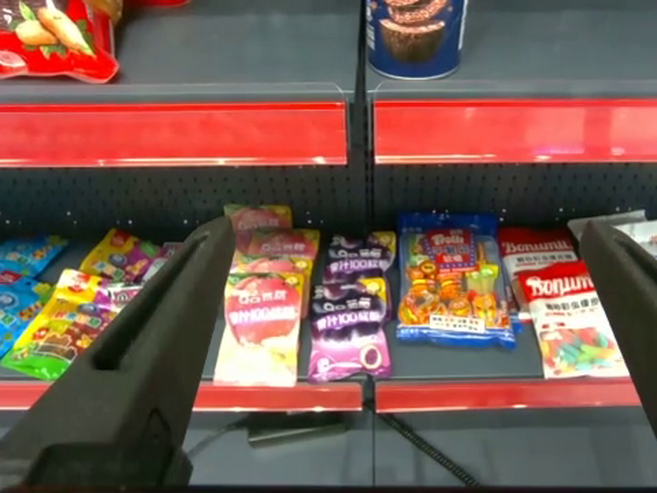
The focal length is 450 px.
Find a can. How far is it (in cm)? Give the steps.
Position in the image: (415, 28)
Edge pixels: (367, 39), (463, 39)
Size in pixels = 463 - 367 = 96 px
Real size ~ 6.3 cm
Depth = focal length * real size / size in pixels = 450 * 6.3 / 96 = 29.5 cm
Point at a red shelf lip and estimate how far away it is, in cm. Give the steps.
Position in the image: (434, 130)
Edge pixels: (594, 99), (595, 162)
Size in pixels = sqrt((595 - 594)**2 + (162 - 99)**2) = 63 px
Real size ~ 4.0 cm
Depth = focal length * real size / size in pixels = 450 * 4.0 / 63 = 28.6 cm
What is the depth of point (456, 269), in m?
0.671
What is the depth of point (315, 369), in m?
0.595
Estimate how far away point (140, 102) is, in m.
0.292
